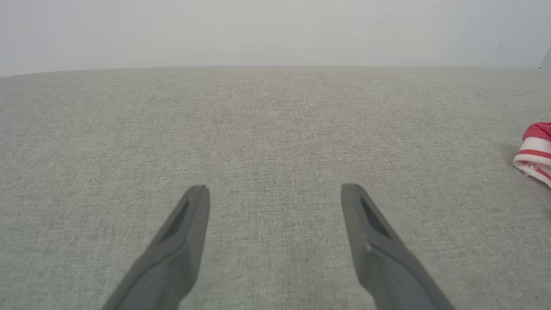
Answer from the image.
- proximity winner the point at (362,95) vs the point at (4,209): point at (4,209)
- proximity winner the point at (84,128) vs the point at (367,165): point at (367,165)
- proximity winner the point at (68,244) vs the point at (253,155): point at (68,244)
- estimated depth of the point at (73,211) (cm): 19.4
